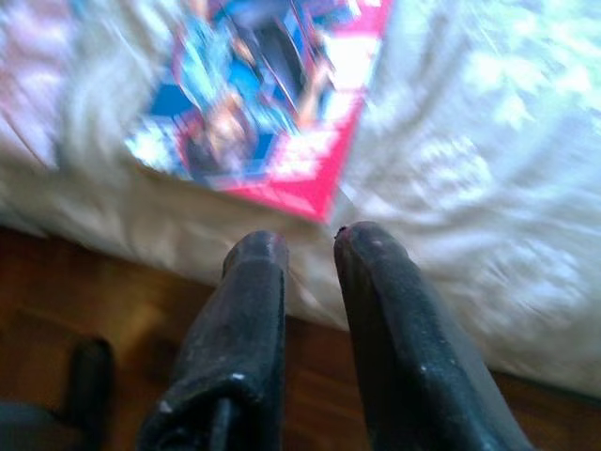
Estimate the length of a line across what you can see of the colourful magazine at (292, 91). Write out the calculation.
True span ~ 14.7 cm
Endpoints: (173, 55), (359, 112)
Span in pixels = sqrt((359 - 173)**2 + (112 - 55)**2) = 195 px
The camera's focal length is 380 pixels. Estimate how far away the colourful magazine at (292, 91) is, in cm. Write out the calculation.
Distance = focal length * true span / span in pixels = 380 * 14.7 / 195 = 28.6 cm
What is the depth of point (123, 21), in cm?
28.3
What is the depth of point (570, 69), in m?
0.32
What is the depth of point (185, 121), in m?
0.27
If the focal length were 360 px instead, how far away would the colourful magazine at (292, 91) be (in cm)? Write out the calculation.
Distance = focal length * true span / span in pixels = 360 * 14.7 / 195 = 27.1 cm
